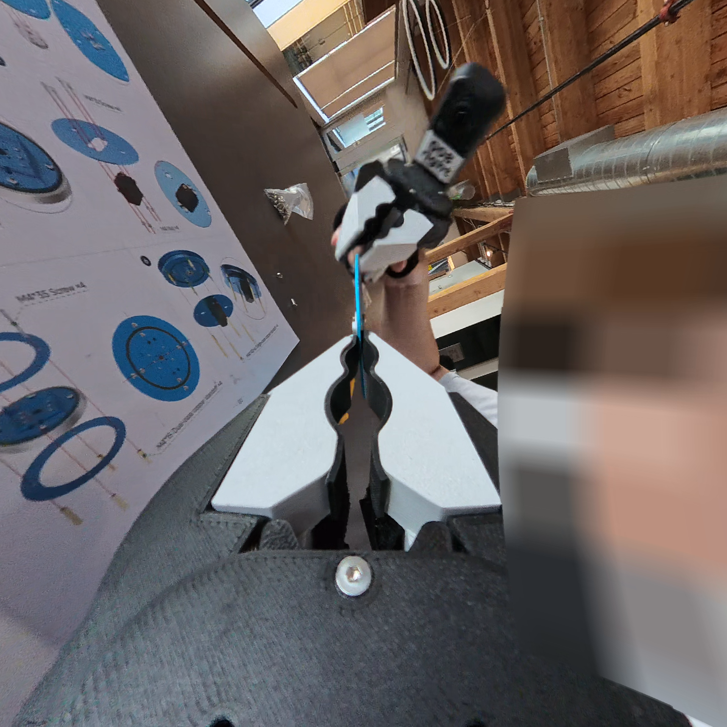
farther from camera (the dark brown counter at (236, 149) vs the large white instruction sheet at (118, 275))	the dark brown counter
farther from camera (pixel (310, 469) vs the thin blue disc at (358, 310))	the thin blue disc at (358, 310)
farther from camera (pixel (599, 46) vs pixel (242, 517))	pixel (599, 46)
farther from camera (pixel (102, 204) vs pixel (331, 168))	pixel (331, 168)
